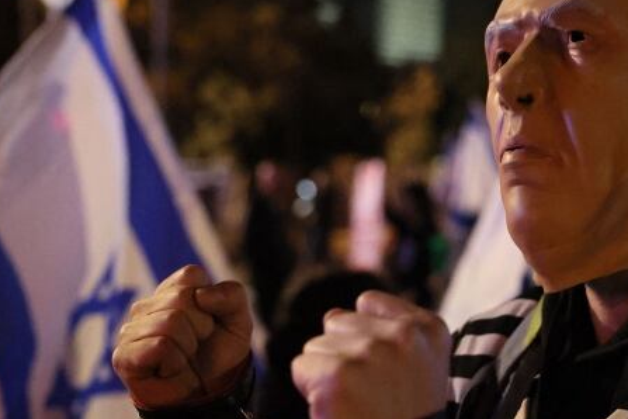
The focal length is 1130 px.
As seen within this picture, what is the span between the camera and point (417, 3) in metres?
36.2

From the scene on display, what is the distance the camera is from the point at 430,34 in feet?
121

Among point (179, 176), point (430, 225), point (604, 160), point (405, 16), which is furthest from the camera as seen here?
point (405, 16)

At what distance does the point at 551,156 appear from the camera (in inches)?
56.3

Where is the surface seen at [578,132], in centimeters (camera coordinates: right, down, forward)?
(33, -10, 142)

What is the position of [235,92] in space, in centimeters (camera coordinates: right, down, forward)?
(-201, -300, 2920)

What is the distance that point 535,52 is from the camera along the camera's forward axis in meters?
1.47

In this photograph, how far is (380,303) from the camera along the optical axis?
1.25 meters

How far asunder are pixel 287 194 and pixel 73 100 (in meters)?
9.83

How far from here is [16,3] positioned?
26.1ft

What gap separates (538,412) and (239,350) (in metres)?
0.42

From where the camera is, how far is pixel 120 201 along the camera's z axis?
3931mm

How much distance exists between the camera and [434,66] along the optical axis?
116 ft

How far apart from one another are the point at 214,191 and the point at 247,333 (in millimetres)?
20215

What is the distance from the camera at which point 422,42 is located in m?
37.2

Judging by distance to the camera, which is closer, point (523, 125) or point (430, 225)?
point (523, 125)

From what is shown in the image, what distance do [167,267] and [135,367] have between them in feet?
8.20

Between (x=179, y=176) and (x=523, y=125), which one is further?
(x=179, y=176)

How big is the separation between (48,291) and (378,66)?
30027 mm

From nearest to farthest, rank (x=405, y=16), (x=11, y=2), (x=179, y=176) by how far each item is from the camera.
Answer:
1. (x=179, y=176)
2. (x=11, y=2)
3. (x=405, y=16)

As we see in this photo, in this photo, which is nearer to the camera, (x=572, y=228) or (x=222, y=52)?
(x=572, y=228)

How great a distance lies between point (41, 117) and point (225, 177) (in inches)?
732

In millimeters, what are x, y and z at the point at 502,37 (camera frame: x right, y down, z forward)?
(259, -236, 1553)
